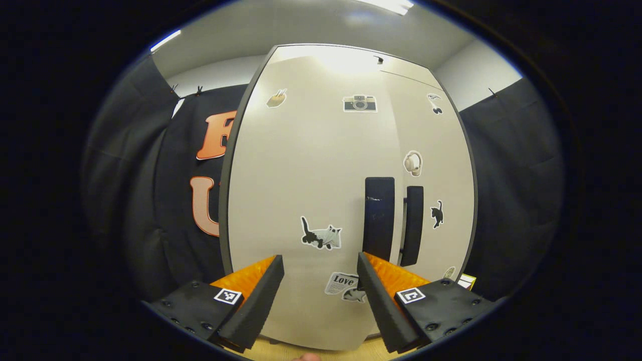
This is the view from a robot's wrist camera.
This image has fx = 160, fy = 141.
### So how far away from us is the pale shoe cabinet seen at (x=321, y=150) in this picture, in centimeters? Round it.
23 centimeters

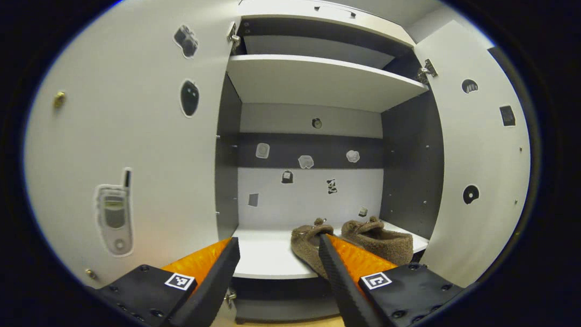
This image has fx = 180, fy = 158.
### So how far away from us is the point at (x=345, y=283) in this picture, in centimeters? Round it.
7 centimeters

